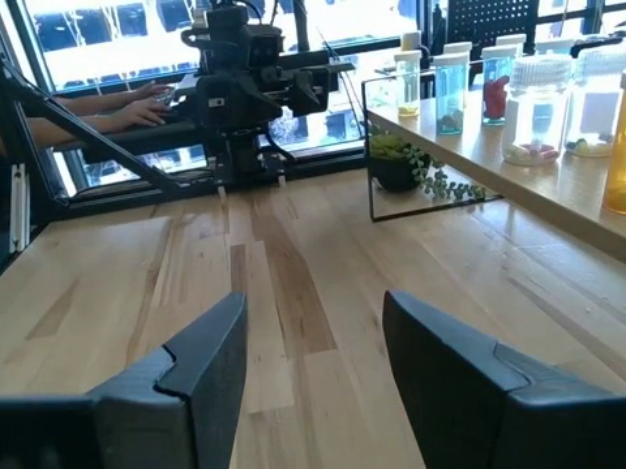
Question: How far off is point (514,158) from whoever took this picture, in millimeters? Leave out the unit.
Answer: 283

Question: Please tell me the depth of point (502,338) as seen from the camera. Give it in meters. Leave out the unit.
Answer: 0.348

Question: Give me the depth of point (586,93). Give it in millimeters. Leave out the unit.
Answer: 265

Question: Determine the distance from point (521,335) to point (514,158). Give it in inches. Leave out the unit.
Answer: 5.9

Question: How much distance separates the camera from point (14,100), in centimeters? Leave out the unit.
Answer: 61.6

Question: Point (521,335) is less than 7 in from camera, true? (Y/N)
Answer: N.

